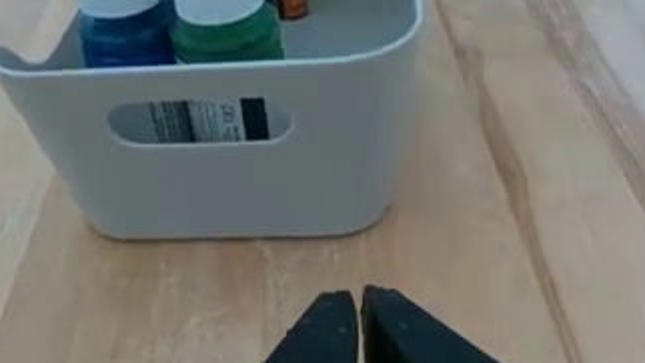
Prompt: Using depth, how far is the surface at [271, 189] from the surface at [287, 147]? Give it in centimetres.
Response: 2.0 cm

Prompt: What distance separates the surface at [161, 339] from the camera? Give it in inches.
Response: 8.4 in

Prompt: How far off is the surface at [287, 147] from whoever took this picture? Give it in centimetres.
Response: 21.5 cm

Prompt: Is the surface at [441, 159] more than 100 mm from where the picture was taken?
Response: Yes

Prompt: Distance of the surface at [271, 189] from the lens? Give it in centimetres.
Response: 22.8 cm

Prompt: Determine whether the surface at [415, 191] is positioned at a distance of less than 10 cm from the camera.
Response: No

